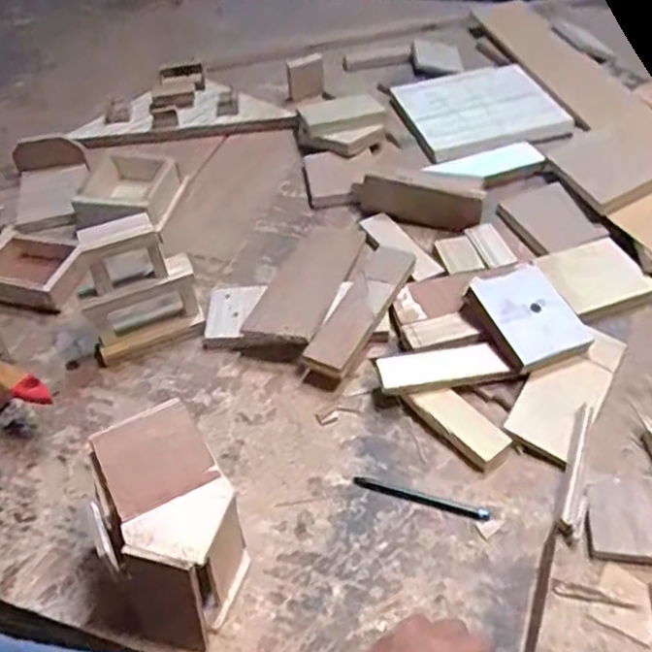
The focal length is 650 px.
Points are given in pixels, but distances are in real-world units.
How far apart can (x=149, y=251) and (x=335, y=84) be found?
1.807 ft

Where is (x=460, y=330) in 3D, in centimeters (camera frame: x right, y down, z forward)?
(13.1, 0.4, 63.4)

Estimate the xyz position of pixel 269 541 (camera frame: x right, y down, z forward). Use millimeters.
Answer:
(-46, 177, 533)

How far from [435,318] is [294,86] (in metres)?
0.486

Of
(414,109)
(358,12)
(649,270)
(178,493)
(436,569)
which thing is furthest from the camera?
(358,12)

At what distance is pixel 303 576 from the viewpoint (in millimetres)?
513

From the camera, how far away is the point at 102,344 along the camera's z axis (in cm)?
67.6

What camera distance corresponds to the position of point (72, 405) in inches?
25.39

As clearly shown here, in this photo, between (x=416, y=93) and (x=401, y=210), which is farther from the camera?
(x=416, y=93)

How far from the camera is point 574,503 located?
52.2cm

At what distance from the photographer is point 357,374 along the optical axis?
0.639 meters

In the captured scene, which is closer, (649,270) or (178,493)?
(178,493)

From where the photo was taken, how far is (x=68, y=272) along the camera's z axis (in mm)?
687

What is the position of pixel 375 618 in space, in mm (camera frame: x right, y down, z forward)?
(37, 219, 487)

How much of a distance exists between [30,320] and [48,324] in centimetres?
3.2

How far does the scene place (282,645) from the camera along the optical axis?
478mm

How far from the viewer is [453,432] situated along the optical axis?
0.579 m

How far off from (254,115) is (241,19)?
22.4 cm

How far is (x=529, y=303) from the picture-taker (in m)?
0.623

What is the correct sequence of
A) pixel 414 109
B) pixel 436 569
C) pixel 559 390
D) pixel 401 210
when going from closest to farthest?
pixel 436 569 < pixel 559 390 < pixel 401 210 < pixel 414 109

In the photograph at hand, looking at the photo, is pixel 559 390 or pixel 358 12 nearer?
pixel 559 390

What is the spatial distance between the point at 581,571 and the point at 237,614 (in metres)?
0.265

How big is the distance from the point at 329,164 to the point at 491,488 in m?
0.480
